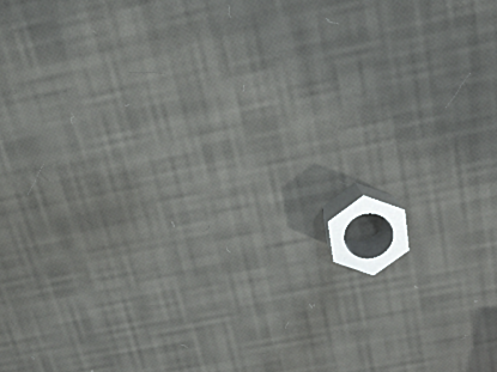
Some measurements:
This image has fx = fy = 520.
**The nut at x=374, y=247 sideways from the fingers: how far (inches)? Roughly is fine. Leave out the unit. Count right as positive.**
2

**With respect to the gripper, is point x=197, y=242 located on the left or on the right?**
left

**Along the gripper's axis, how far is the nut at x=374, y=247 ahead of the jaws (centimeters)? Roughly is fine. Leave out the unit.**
9

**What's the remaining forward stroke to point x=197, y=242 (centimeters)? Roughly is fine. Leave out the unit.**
10

